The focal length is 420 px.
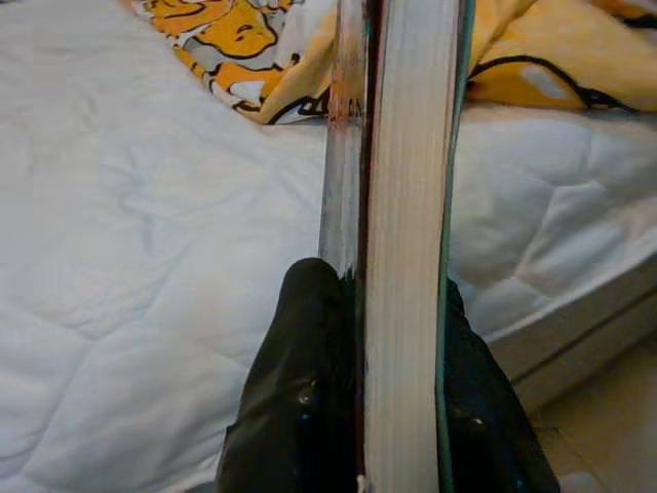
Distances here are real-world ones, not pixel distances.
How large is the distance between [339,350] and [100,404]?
11.08 inches

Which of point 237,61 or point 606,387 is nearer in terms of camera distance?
point 237,61

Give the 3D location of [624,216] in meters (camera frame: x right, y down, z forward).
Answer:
(0.290, -0.026, 0.401)

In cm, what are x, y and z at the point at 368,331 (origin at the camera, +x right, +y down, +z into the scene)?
(0.6, 1.3, 6.1)

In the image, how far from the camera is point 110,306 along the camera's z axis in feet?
0.994

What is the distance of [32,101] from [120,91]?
0.406 ft

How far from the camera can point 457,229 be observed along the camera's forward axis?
34.6 cm

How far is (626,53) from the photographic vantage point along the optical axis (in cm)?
36.5

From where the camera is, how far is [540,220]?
1.206 ft

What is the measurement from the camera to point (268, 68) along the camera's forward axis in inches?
19.29

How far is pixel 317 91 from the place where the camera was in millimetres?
386

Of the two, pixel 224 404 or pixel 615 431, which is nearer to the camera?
pixel 224 404

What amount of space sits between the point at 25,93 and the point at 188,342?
1.579 ft

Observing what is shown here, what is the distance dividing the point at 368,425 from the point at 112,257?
0.319 metres

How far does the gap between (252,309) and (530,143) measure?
0.920ft

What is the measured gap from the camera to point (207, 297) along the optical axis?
30.9cm

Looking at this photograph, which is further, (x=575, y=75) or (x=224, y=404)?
(x=575, y=75)

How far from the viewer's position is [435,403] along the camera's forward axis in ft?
0.198

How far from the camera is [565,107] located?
38.0cm

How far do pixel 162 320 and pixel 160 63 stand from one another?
409 millimetres

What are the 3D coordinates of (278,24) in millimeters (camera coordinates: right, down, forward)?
(-63, -291, 553)

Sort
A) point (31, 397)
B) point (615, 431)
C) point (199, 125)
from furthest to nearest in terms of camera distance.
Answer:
point (615, 431)
point (199, 125)
point (31, 397)

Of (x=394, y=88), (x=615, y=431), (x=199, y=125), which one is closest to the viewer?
(x=394, y=88)
